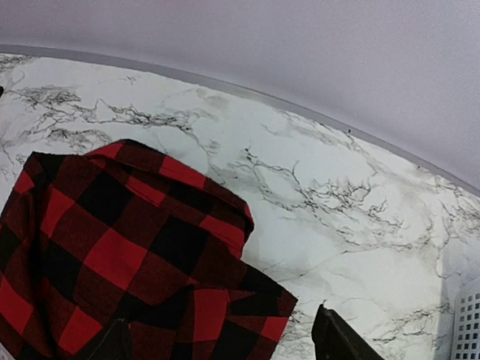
Camera view: the plaid shirt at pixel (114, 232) left or right of the gripper?
Answer: Left
